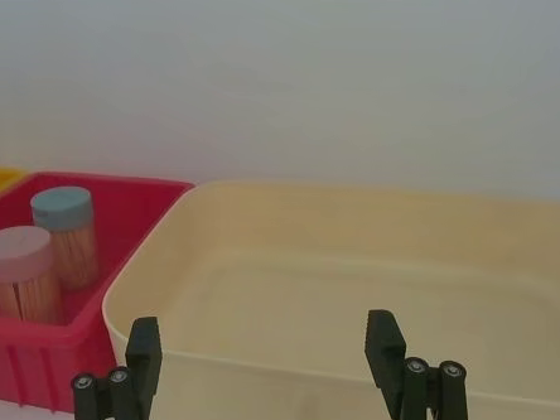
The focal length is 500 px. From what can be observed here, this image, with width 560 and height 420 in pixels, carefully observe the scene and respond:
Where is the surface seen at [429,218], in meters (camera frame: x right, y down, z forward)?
(0.133, 0.008, 0.455)

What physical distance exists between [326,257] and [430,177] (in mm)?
128

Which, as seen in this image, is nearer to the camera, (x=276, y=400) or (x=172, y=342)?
(x=276, y=400)

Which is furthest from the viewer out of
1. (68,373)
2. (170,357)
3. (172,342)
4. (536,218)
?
(536,218)

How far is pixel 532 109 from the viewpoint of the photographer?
0.443 m

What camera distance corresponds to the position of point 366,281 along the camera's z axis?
443 millimetres

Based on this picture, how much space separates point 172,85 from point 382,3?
216 millimetres

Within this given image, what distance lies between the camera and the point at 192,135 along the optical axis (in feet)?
1.719

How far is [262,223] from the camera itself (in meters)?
0.475

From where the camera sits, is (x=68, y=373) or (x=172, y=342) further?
(x=172, y=342)

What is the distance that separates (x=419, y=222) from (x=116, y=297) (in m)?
0.279

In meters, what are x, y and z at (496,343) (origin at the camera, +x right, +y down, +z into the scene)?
(0.158, 0.099, 0.374)

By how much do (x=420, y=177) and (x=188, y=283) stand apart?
24.4 centimetres

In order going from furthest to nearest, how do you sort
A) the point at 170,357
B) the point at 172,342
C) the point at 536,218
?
the point at 536,218 > the point at 172,342 > the point at 170,357

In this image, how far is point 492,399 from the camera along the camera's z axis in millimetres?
228

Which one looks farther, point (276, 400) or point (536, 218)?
point (536, 218)

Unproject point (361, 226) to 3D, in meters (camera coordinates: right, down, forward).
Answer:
(0.074, 0.015, 0.465)

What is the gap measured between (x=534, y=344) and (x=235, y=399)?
0.814 feet

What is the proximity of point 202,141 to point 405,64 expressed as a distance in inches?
8.47

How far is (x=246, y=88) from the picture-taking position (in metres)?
0.492

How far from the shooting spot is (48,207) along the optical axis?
1.268 feet

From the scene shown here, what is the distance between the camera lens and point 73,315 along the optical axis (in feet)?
1.270

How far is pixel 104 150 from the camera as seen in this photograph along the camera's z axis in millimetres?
551
